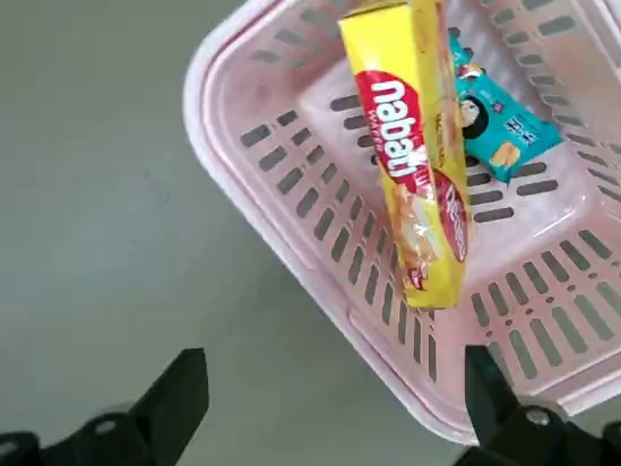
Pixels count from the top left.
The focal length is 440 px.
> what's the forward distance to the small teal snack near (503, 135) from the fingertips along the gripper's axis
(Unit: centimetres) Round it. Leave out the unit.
17
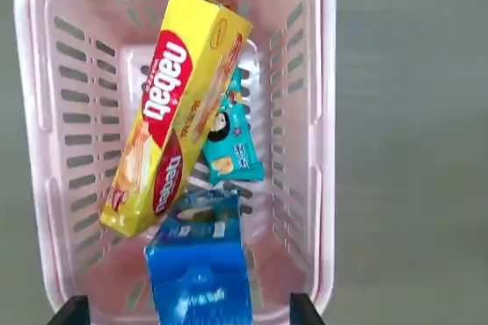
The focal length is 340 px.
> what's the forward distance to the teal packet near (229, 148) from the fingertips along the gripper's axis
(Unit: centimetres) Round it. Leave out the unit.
18
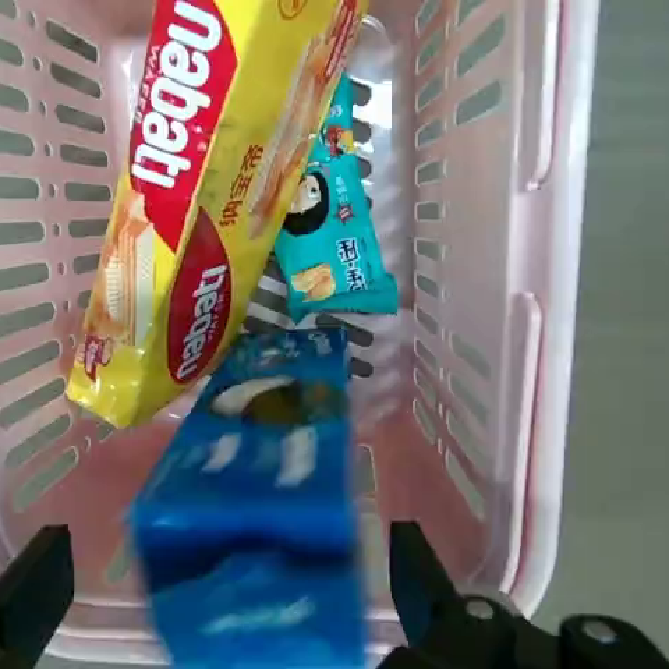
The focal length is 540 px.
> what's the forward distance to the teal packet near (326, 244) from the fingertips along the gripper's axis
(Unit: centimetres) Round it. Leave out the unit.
11
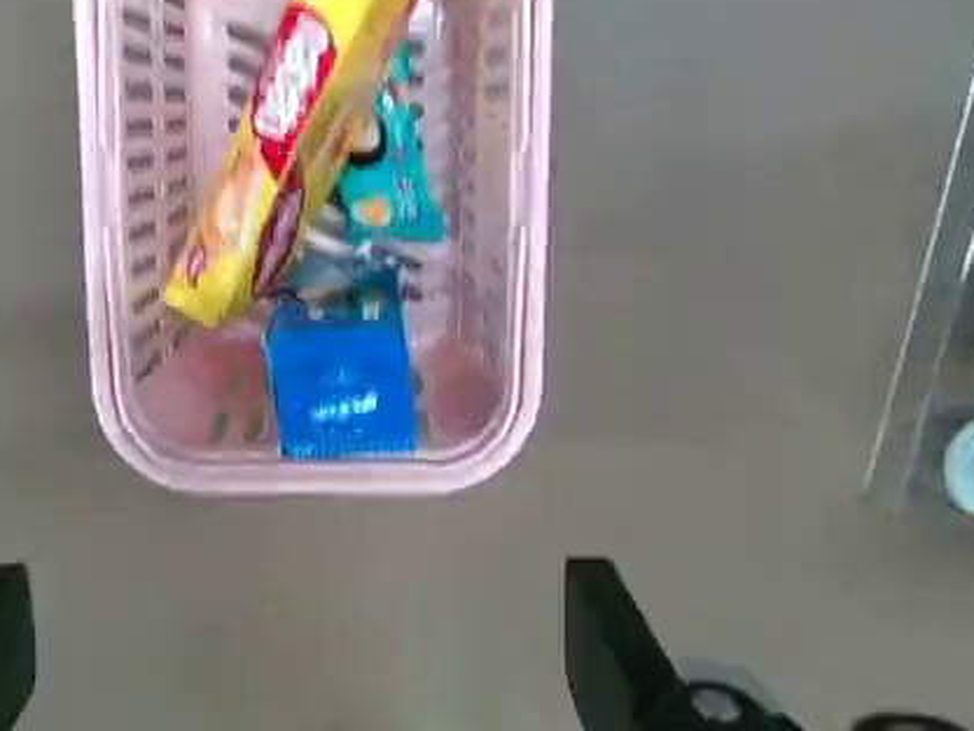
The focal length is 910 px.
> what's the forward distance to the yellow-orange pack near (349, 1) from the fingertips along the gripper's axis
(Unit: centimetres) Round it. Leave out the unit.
26
